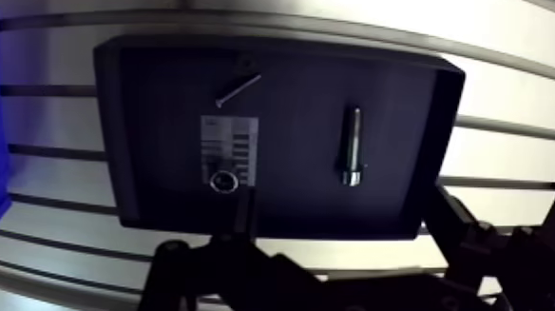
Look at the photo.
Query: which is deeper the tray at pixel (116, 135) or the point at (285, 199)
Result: the point at (285, 199)
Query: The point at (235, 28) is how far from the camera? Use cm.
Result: approx. 20.4 cm
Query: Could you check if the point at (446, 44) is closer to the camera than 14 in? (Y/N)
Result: Y
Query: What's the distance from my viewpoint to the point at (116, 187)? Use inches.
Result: approx. 8.6 in
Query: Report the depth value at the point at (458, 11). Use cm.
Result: approx. 19.6 cm
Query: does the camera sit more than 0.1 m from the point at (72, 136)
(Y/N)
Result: Y
